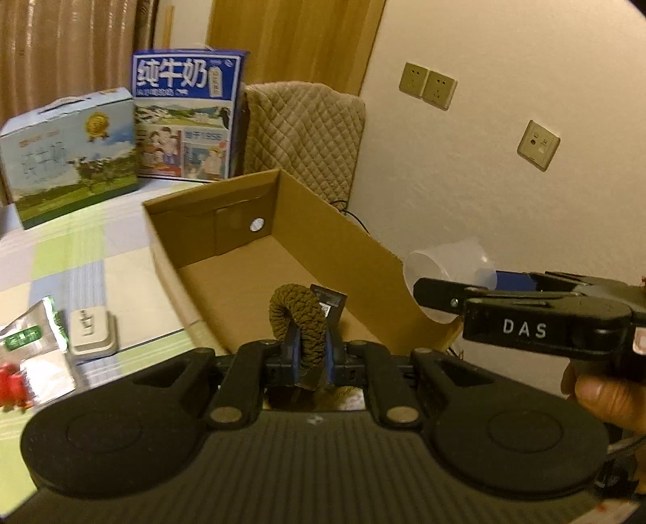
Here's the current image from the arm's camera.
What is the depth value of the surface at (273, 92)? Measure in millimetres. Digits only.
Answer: 639
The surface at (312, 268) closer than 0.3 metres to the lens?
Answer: No.
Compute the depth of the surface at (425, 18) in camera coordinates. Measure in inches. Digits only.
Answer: 23.0
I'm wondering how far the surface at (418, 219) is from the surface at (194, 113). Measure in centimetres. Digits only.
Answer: 65.0
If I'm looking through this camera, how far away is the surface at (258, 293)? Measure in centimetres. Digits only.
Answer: 42.3
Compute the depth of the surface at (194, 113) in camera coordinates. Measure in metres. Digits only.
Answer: 0.495
